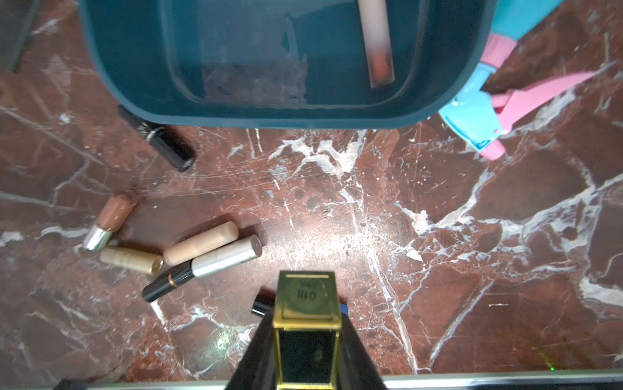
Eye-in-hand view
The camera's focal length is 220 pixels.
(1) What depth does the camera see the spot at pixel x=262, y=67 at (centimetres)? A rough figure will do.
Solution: 19 centimetres
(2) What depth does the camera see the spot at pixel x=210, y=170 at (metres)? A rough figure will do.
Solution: 0.23 metres
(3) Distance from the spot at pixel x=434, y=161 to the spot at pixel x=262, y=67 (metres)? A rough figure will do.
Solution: 0.17 metres
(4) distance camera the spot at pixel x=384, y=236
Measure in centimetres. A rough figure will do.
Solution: 22 centimetres
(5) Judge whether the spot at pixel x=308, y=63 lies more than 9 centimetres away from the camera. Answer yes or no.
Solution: yes
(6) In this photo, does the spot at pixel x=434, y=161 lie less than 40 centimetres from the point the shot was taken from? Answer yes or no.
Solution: yes
